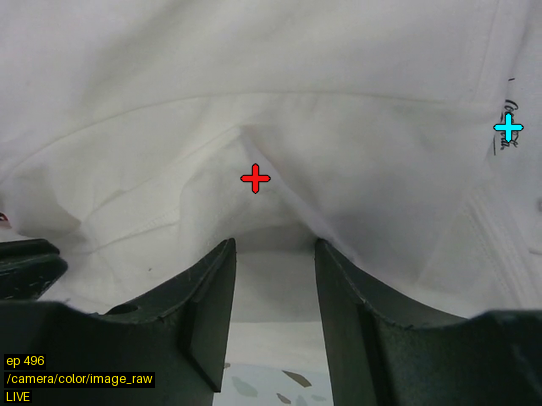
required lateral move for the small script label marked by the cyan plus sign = Right.
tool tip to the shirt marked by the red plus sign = 3.3 cm.
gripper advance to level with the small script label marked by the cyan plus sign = 1.1 cm.
